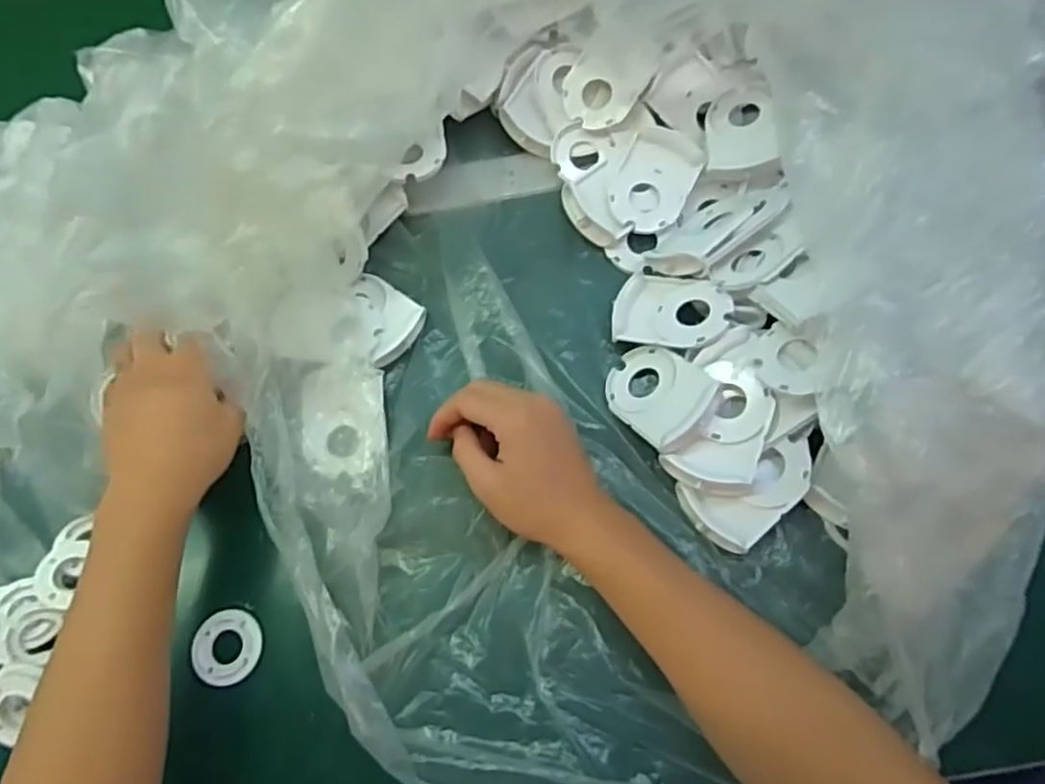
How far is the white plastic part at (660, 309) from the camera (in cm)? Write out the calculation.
Opposite edges: (614, 301), (732, 312)
Physical size ≈ 8.3 cm
Apparent size = √((732 − 614)² + (312 − 301)²) = 119 px
Focal length ≈ 690 px
Depth = focal length × physical size / apparent size = 690 × 8.3 / 119 = 48.1 cm
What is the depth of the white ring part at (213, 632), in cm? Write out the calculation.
Opposite edges: (227, 608), (227, 687)
Physical size ≈ 5.0 cm
Apparent size = 687 − 608 = 79 px
Depth = focal length × physical size / apparent size = 690 × 5.0 / 79 = 43.7 cm
